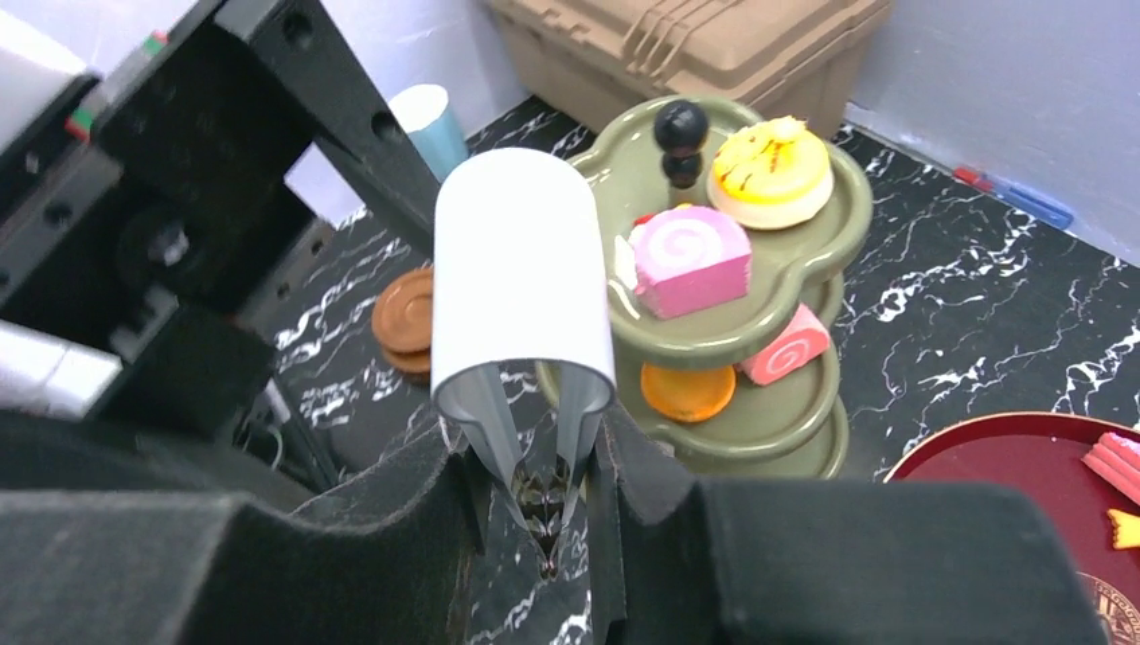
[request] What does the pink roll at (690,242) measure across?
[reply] 2.3 inches
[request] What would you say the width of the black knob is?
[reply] 0.9 inches
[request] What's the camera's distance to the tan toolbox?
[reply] 22.2 inches
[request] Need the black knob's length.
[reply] 1.7 inches
